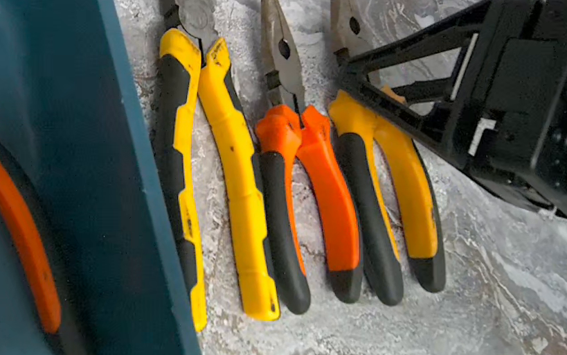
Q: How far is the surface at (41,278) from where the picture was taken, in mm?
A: 143
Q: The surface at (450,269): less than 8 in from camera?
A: no
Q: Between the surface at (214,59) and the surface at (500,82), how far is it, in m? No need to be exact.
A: 0.12
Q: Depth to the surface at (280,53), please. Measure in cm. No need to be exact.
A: 25
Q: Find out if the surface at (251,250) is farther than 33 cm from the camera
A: no
